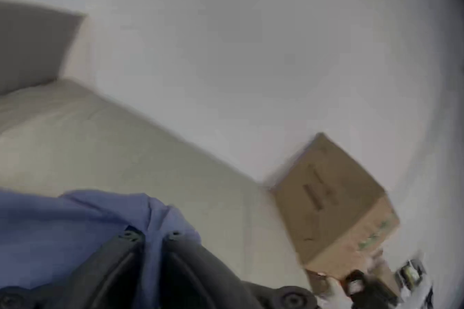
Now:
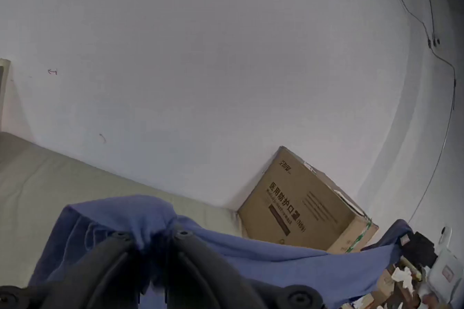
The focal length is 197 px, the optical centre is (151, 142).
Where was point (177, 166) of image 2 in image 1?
[226, 132]
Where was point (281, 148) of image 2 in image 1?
[320, 134]
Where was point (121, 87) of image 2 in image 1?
[187, 50]
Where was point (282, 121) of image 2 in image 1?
[322, 107]
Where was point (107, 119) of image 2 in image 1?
[171, 78]
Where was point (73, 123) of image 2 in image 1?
[137, 77]
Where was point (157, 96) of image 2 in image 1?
[219, 63]
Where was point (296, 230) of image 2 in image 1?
[330, 205]
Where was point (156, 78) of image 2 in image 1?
[220, 47]
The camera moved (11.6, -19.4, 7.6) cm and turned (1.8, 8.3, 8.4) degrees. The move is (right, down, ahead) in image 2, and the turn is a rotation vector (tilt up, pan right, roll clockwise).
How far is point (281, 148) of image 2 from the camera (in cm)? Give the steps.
In image 1: (320, 134)
Lens distortion: too large to triangulate
Depth: about 97.6 cm
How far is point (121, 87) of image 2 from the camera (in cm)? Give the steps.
In image 1: (187, 50)
Lens distortion: too large to triangulate
Depth: about 84.7 cm
